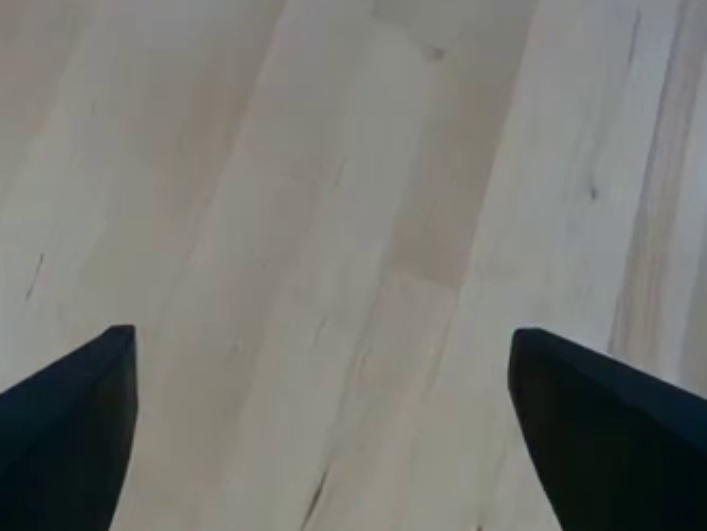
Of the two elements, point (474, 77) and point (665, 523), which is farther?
point (474, 77)

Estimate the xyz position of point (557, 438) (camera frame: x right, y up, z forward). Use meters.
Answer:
(0.027, -0.023, 0.098)

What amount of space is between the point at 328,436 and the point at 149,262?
0.12 meters

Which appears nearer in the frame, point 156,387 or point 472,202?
point 156,387

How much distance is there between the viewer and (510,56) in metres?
0.41

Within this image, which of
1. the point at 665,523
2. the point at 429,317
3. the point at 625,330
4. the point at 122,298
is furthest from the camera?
the point at 625,330

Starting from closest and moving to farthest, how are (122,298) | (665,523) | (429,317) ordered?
(665,523) < (122,298) < (429,317)

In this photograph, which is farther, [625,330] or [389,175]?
[625,330]

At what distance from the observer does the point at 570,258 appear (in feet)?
1.33

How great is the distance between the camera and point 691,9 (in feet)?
1.52

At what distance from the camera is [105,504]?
8.7 centimetres

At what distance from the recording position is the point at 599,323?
0.41 meters

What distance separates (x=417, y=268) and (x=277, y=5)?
0.16m

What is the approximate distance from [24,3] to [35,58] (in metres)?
0.03

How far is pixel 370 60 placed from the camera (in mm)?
381

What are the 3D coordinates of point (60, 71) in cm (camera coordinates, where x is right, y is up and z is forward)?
(-14.7, 9.7, 32.4)

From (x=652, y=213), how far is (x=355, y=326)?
0.20 meters

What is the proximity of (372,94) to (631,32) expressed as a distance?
18.0cm

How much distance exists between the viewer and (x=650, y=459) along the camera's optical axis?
0.08 m

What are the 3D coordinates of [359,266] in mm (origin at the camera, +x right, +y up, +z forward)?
(2, 0, 364)

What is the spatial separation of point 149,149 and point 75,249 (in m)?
0.06

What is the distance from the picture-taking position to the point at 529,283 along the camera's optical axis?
39.6cm

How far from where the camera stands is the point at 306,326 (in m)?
0.35
